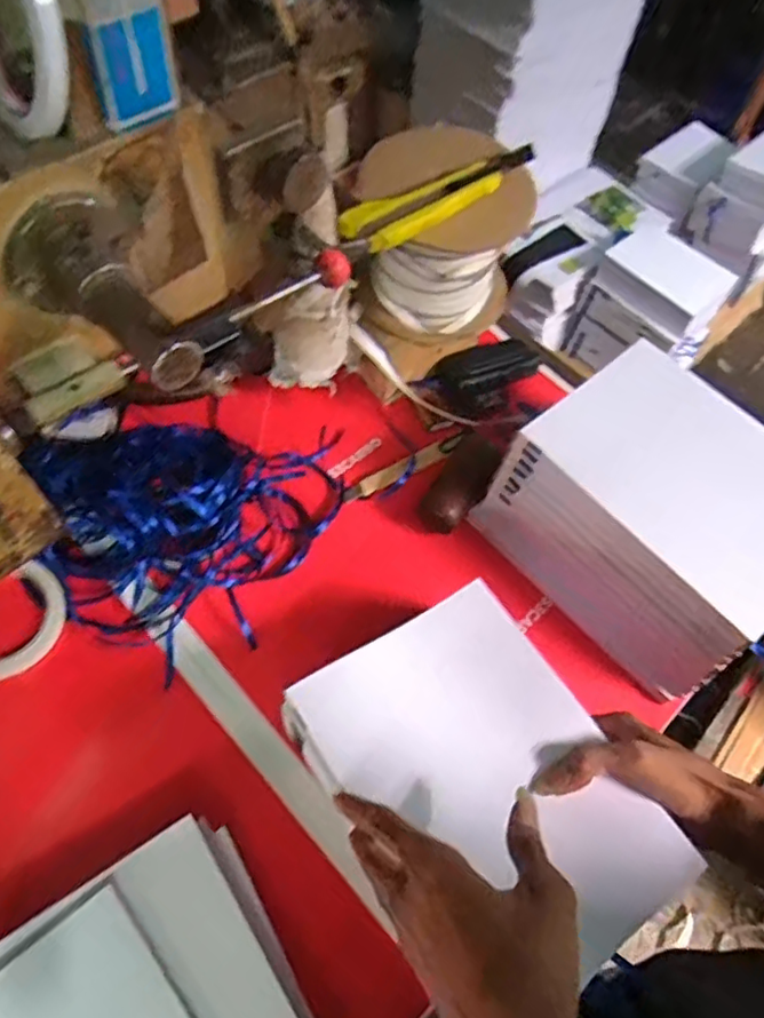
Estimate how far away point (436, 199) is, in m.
0.53
